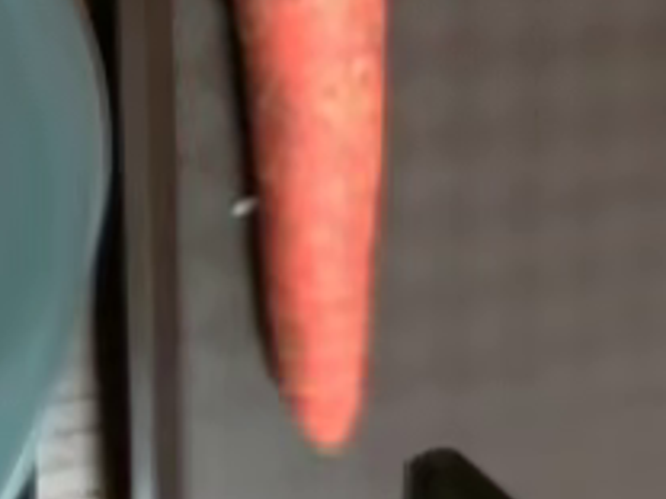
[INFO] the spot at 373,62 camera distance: 19 cm
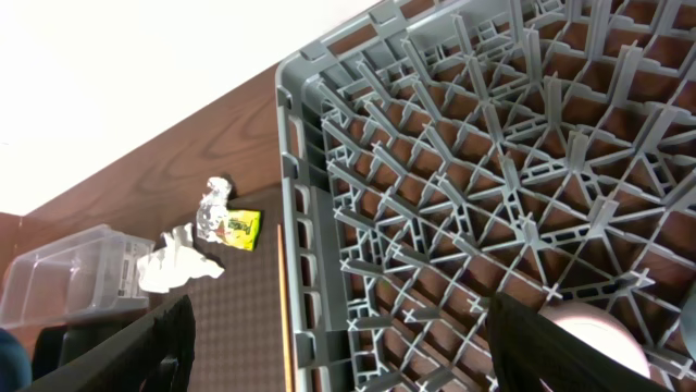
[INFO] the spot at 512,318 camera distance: 8 cm
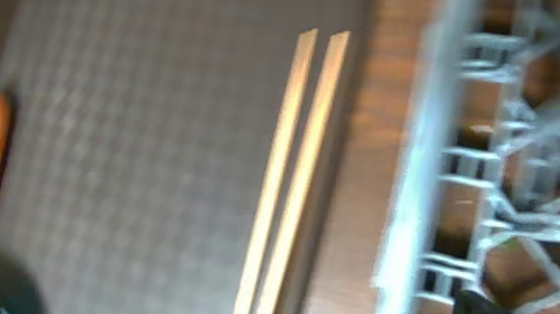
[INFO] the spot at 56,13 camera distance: 39 cm
